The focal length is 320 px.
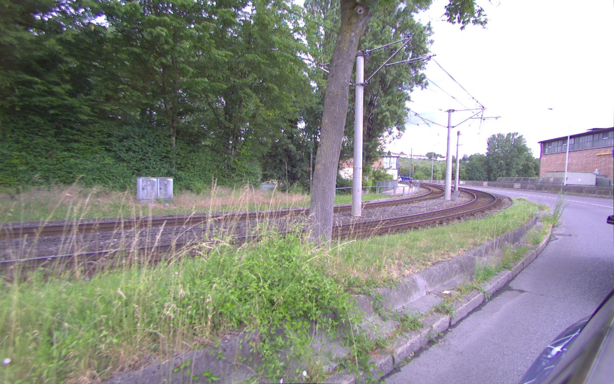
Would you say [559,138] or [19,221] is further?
[559,138]

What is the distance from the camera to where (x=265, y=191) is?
17.8 meters

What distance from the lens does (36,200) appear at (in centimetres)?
1087

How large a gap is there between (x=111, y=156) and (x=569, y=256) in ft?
56.6

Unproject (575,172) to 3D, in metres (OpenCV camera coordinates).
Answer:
(36.64, -2.06, 42.72)

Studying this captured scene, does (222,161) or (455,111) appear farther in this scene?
(455,111)

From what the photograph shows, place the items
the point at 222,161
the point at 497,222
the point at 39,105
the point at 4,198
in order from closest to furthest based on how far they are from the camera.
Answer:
the point at 497,222 → the point at 4,198 → the point at 39,105 → the point at 222,161

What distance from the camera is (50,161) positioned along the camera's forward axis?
1347cm

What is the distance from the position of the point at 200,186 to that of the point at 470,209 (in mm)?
15111

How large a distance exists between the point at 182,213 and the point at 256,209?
3.42 metres

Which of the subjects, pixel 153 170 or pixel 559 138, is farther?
pixel 559 138

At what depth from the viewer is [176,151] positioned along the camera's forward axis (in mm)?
17240

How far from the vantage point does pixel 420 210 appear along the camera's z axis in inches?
653

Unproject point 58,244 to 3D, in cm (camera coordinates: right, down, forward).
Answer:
(-508, 111, 660)

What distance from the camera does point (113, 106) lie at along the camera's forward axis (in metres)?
14.4

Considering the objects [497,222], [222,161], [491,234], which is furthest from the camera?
[222,161]

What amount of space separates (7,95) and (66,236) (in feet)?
28.8

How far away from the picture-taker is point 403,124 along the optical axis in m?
30.7

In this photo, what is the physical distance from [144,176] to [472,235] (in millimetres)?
12998

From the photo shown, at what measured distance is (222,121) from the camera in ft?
58.3

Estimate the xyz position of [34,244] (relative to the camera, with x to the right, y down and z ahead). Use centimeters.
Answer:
(-546, 111, 646)

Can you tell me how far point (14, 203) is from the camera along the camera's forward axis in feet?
35.4

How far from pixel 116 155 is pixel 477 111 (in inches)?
904
